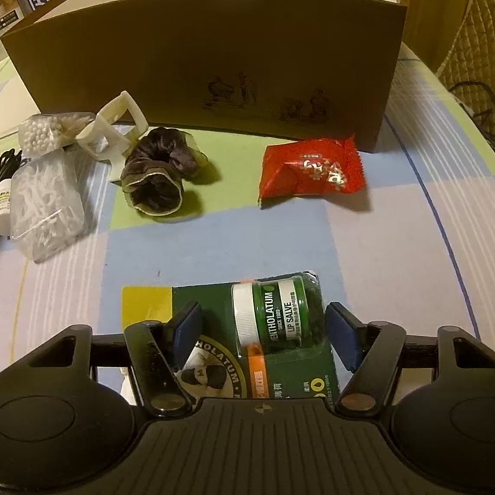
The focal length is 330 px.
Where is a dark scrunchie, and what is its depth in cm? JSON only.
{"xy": [160, 178], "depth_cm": 18.9}
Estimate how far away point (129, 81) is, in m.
0.221
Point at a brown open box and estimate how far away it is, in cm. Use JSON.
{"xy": [211, 57], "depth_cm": 18.9}
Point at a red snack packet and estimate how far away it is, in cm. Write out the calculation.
Position in the image: (311, 173)
Opposite edges: (261, 176), (361, 163)
Size in pixels = √((361 − 261)² + (176 − 163)²) = 101 px
True size ≈ 6.4 cm
Distance from the camera = focal length × true size / size in pixels = 330 × 6.4 / 101 = 20.9 cm
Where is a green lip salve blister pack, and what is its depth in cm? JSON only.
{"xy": [276, 321], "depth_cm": 13.9}
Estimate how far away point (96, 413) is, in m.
0.049
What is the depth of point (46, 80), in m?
0.232
